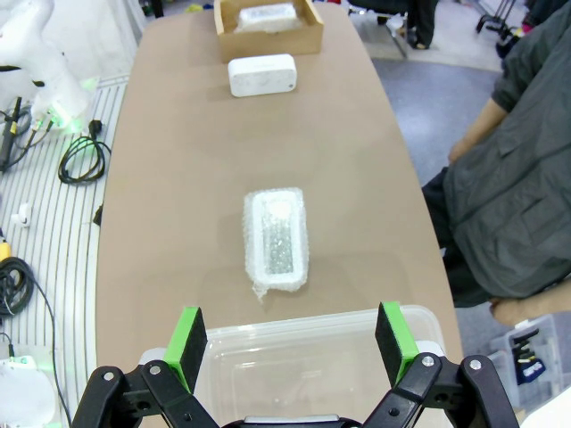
Q: Estimate how far from the lens point <255, 405> is. I need it in centimeters.
A: 42.1 cm
Q: In this picture, how far from the camera is point <467, 212> (centimeters)?
A: 62.1 cm
Q: Point <301, 51> nearer to the lens than point <507, 196>? (Y/N)
A: N
Q: Measure how far point <255, 405> and point <467, 249> are from each other. I need it in centimeters.
A: 54.0 cm
Q: Check if point <431, 55> is closer to camera than point <467, 249>. (Y/N)
A: N
Q: How far away does point <37, 369> sit from the point where this was shot (centimeters)?
A: 50.7 cm
Q: How far is point <431, 55> to point <37, 369> (centimeters)?
A: 289.4 cm
